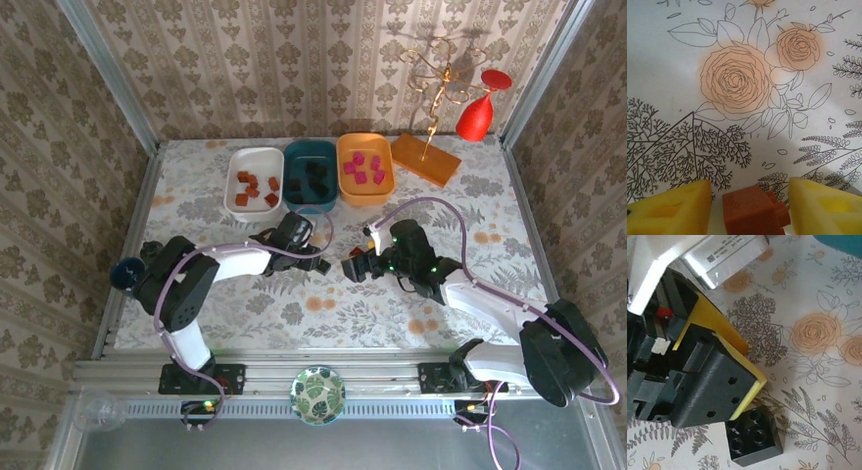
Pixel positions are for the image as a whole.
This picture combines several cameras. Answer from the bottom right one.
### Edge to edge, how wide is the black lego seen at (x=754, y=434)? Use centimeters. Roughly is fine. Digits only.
3

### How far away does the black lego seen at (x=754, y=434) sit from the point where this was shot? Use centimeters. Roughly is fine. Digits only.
21

